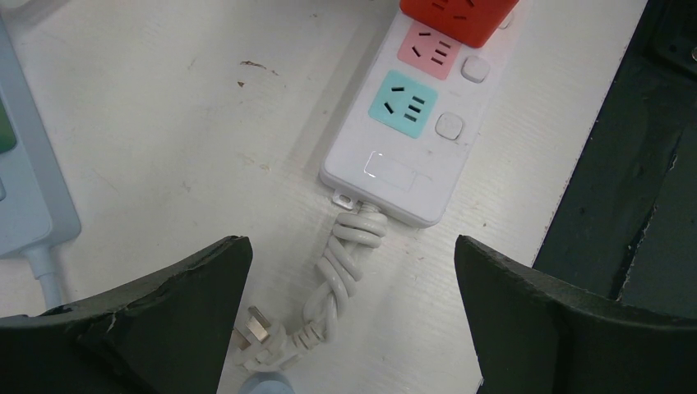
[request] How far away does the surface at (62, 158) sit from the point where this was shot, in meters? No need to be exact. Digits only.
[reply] 0.22
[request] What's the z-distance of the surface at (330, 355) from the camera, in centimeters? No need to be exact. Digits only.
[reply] 22
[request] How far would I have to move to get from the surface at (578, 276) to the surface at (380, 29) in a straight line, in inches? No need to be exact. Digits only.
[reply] 9
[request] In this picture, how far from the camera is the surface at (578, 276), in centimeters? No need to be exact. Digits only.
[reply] 24
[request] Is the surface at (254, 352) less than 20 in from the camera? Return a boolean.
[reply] true
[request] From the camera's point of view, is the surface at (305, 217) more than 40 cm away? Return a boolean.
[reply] false
